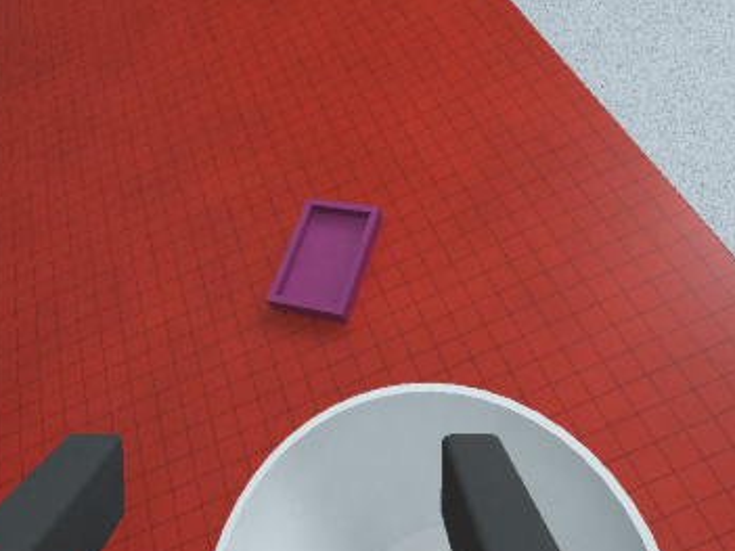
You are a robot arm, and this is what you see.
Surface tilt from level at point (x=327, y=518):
65°
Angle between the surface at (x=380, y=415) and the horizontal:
75°
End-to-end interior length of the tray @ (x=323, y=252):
6.3 cm
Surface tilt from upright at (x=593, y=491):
15°
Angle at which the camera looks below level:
58°
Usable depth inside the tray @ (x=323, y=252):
0.8 cm
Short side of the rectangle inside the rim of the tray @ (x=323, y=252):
3.9 cm
